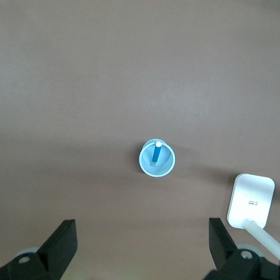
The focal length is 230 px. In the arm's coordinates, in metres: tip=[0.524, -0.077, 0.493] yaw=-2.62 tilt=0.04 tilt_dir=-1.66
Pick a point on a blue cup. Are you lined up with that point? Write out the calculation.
Blue cup: at (167, 168)
Going straight down, the gripper lands at: (148, 148)
Gap right in the image: about 0.049 m
Gap up in the image: about -0.045 m
Image right, in the arm's axes = (cos(yaw), sin(yaw)) = (cos(-2.62), sin(-2.62)) = (-0.867, -0.498)
Image up, in the arm's axes = (-sin(yaw), cos(yaw)) = (0.498, -0.867)
Move = gap right * image right + gap up * image up = 0.049 * (-0.867, -0.498) + (-0.045) * (0.498, -0.867) = (-0.065, 0.015) m
Target = tip + move = (0.524, -0.077) + (-0.065, 0.015) = (0.459, -0.062) m
Distance to move = sqrt((-0.065)^2 + 0.015^2) = 0.067 m
Lined up (within 0.02 m)? 0.067 >= 0.02, so no
